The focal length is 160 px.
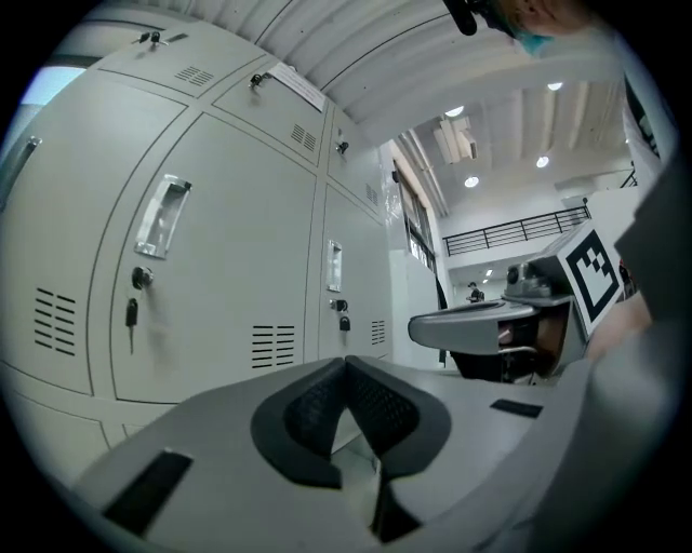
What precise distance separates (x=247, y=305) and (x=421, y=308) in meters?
0.568

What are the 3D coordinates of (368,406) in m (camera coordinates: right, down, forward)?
(0.013, 0.071, 0.071)

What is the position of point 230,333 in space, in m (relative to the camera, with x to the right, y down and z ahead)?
(-0.141, 0.076, 0.174)

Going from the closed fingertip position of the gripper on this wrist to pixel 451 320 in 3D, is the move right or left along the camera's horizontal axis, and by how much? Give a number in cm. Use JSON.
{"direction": "right", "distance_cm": 7.1}

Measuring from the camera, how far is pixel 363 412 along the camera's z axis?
74mm

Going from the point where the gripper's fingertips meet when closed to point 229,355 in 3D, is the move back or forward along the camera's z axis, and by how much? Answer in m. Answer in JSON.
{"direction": "forward", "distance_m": 0.057}

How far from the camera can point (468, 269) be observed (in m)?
5.146

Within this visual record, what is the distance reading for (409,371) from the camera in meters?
0.073

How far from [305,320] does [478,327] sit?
9.25 inches

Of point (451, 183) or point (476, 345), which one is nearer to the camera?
point (476, 345)

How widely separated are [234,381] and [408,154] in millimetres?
5034

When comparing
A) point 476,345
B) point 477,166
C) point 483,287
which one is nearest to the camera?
point 476,345

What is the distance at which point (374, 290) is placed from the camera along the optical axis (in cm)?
43.7

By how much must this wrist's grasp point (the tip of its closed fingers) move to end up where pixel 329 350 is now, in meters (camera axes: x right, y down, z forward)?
(-0.035, 0.092, 0.176)

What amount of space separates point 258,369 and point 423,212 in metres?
6.111

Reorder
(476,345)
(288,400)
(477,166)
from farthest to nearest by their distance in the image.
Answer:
(477,166) > (476,345) > (288,400)

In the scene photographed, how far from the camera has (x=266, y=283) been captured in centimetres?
22.3

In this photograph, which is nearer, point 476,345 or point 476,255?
point 476,345

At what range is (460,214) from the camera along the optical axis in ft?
17.353

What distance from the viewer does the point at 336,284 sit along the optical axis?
32.9cm

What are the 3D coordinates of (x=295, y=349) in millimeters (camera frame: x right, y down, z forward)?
(-75, 121, 238)

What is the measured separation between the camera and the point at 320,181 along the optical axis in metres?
0.342

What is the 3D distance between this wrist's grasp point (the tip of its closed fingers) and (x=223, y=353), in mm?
170

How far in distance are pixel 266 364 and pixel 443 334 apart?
0.221 metres

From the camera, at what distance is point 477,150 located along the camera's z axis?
295.5cm

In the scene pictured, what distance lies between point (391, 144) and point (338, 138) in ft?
13.073

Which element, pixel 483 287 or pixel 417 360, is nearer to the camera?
pixel 417 360
